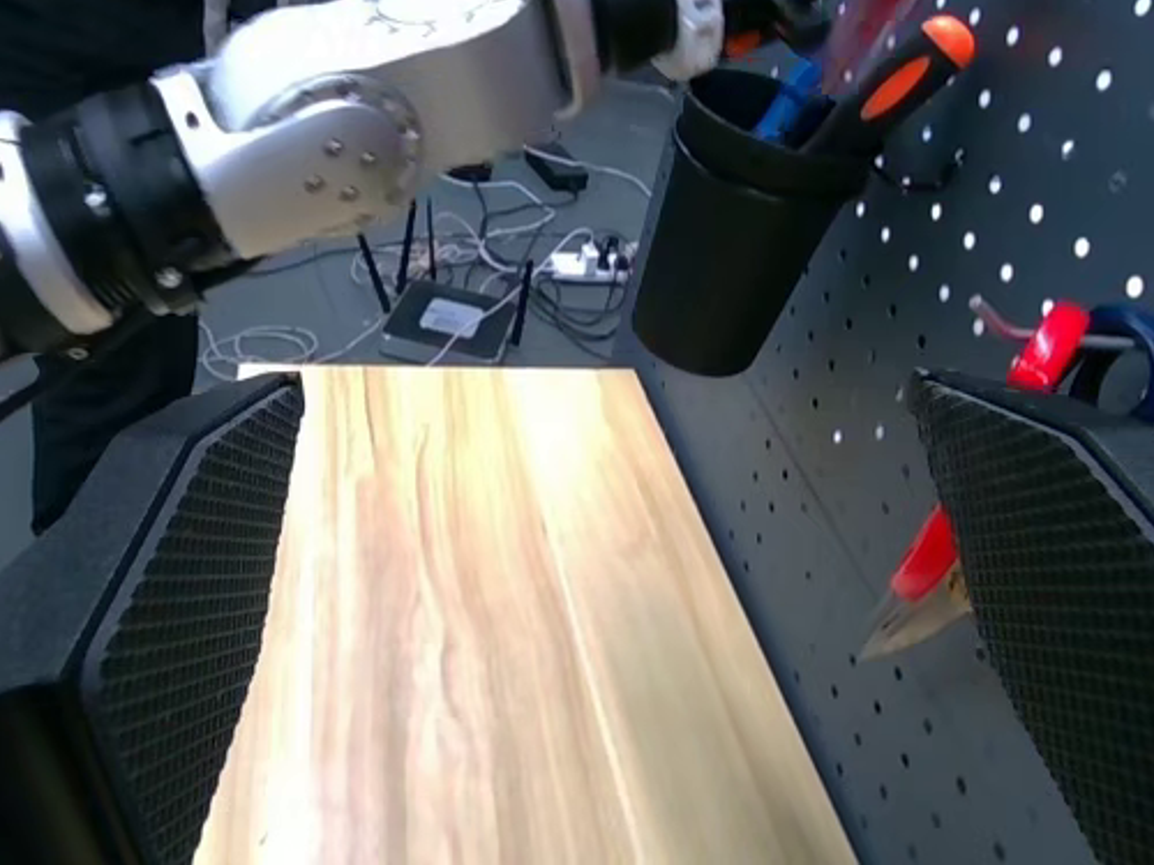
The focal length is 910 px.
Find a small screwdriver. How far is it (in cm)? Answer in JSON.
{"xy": [924, 63], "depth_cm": 31.0}
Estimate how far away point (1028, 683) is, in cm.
8.5
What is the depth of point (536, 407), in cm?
61.9
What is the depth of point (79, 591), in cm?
6.3
